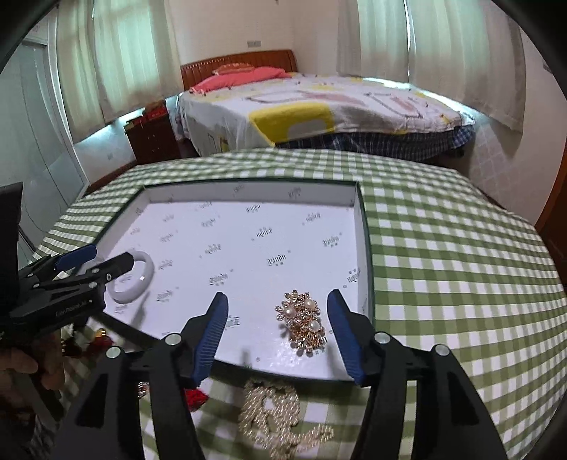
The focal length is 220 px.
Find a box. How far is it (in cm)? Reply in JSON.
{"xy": [252, 240], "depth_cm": 23.5}
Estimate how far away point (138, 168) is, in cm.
55.0
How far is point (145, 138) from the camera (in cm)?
161.8
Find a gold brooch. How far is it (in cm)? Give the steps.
Pixel: (300, 312)
Edges: (287, 327), (320, 312)
Span in pixels = sqrt((320 - 287)**2 + (327 - 312)**2) = 36 px
Real span ~ 2.8 cm
Depth = focal length * real span / span in pixels = 220 * 2.8 / 36 = 17.1 cm
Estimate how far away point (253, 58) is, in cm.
181.6
